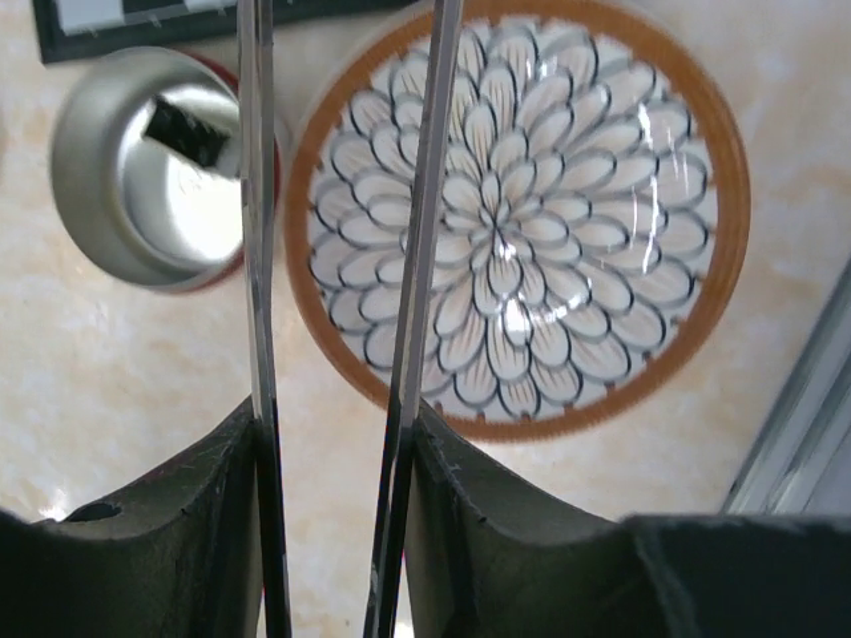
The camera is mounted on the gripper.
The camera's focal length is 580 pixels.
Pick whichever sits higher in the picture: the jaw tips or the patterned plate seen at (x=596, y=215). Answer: the patterned plate seen at (x=596, y=215)
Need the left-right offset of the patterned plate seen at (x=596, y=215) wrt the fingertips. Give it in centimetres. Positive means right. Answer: 12.2
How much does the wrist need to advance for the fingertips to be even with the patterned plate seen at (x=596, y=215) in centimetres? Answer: 13.6
